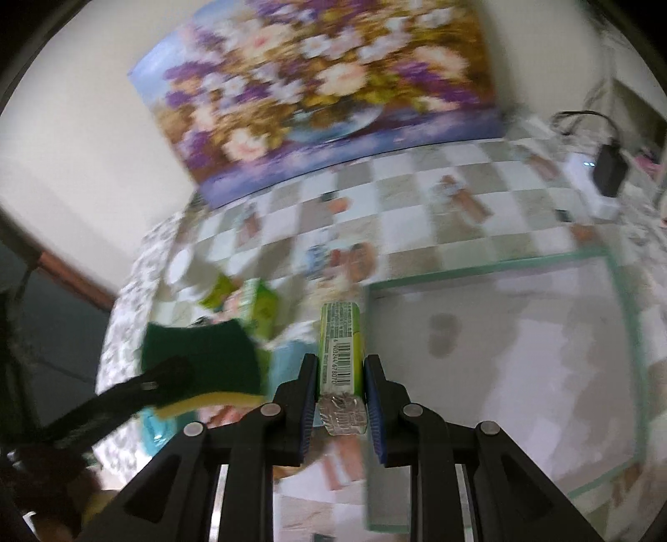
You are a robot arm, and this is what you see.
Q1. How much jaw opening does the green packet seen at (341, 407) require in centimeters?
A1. 1.9 cm

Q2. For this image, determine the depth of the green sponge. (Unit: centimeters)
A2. 16.6 cm

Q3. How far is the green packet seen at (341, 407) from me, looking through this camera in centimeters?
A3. 10.5 cm

